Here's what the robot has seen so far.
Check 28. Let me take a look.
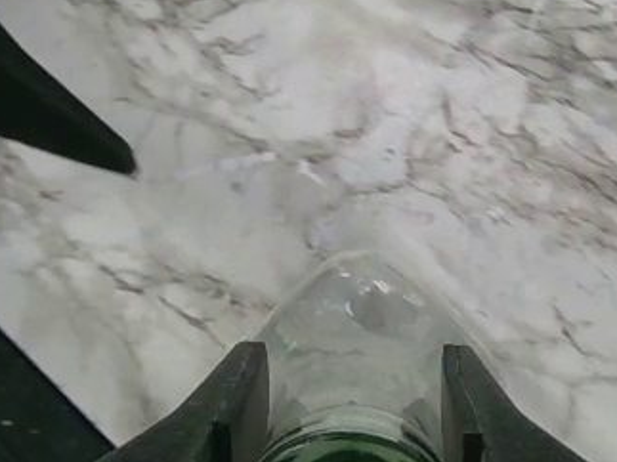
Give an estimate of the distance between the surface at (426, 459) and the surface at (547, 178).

around 28.9 cm

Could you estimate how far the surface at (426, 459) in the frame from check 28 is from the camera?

around 10.7 cm

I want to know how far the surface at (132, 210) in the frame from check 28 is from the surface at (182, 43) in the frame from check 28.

around 9.5 cm

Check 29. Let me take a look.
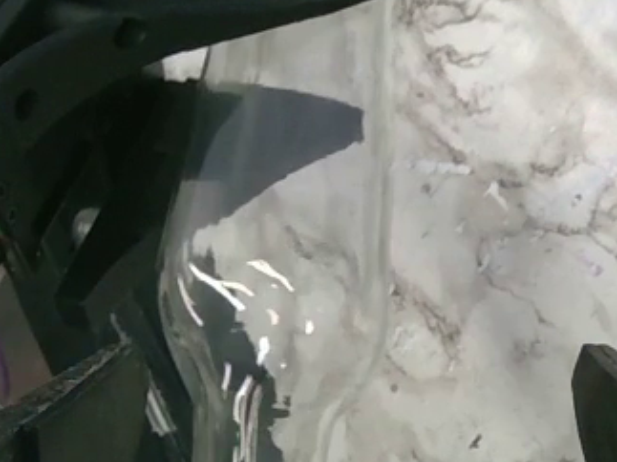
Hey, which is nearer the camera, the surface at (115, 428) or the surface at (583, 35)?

the surface at (115, 428)

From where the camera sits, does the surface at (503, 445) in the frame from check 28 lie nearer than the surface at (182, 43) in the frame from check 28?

yes

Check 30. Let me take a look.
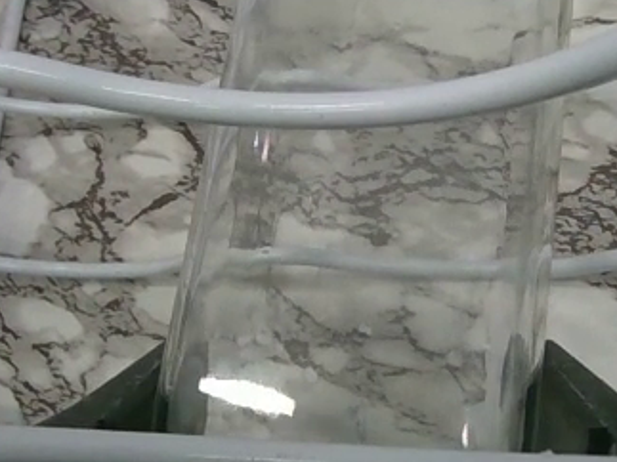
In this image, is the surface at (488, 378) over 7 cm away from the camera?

yes

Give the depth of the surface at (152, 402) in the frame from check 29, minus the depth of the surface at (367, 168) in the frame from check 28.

10.6 cm

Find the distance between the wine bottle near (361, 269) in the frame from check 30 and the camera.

around 11.2 cm

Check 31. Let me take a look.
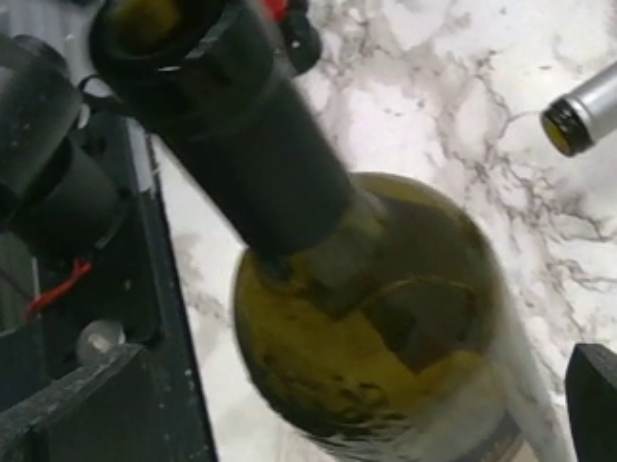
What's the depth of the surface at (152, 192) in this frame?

around 53.2 cm

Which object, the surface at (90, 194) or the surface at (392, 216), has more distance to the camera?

the surface at (90, 194)

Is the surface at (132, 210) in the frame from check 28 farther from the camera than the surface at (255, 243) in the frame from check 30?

yes

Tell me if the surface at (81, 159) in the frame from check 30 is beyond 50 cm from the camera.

no

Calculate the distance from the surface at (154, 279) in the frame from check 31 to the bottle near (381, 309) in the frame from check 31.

around 32.3 cm

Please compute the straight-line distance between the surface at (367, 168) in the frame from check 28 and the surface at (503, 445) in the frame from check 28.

around 32.1 cm

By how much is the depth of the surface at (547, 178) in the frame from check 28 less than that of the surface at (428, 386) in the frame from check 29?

5.8 cm

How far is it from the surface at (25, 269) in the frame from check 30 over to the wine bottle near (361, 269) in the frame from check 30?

around 13.5 cm

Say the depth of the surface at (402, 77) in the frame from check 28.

around 40.9 cm

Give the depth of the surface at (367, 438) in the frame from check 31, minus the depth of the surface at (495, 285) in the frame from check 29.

-22.4 cm

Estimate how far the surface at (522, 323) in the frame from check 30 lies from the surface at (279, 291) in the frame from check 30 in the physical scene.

around 3.4 cm

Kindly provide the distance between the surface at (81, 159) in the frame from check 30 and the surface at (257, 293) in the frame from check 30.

around 12.7 cm

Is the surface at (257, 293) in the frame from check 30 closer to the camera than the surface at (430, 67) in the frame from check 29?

yes

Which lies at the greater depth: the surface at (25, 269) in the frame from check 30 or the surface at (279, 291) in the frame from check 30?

the surface at (25, 269) in the frame from check 30

